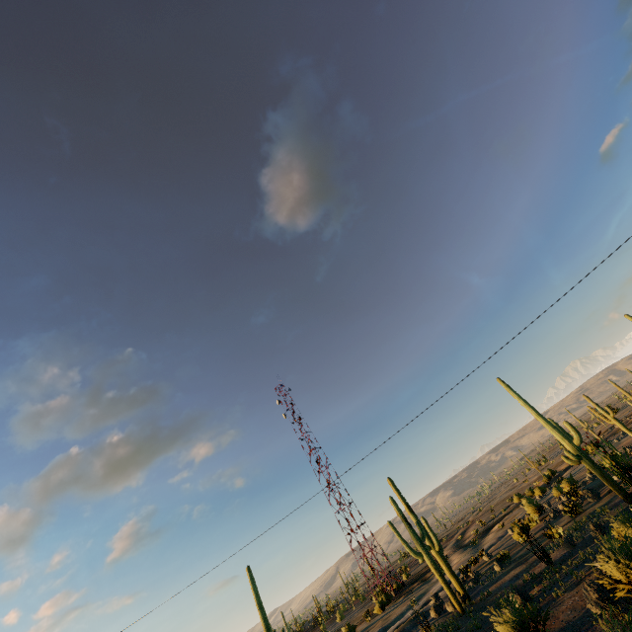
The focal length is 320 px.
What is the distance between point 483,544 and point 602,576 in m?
52.7

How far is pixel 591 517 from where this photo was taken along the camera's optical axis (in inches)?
926

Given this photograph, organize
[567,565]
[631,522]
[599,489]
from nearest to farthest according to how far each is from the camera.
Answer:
1. [631,522]
2. [567,565]
3. [599,489]

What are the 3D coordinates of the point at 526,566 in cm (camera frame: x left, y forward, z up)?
(-1530, 2294, -1817)

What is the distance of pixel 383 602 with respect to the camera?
54125mm

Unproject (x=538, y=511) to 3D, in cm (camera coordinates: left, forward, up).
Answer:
(-2640, 3747, -2313)

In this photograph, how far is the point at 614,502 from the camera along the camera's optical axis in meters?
23.8

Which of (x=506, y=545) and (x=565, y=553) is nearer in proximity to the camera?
(x=565, y=553)

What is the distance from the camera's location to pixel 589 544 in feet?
63.1

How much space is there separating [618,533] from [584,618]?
465 centimetres

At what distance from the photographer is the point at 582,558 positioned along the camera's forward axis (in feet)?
57.7

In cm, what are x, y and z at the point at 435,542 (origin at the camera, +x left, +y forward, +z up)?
(-983, 2589, -1857)

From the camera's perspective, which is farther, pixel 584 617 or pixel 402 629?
pixel 402 629

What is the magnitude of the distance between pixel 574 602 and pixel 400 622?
3019 centimetres

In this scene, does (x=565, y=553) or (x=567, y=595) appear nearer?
(x=567, y=595)

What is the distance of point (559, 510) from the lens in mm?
33812

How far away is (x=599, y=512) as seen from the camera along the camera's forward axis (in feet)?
74.9

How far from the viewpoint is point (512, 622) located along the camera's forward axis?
40.0ft

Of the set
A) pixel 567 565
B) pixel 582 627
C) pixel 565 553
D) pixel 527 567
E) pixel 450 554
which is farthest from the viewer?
pixel 450 554

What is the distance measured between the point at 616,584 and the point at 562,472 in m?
82.1

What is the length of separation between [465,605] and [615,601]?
1596 centimetres

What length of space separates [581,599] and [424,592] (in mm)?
43438

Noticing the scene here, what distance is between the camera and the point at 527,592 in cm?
1853
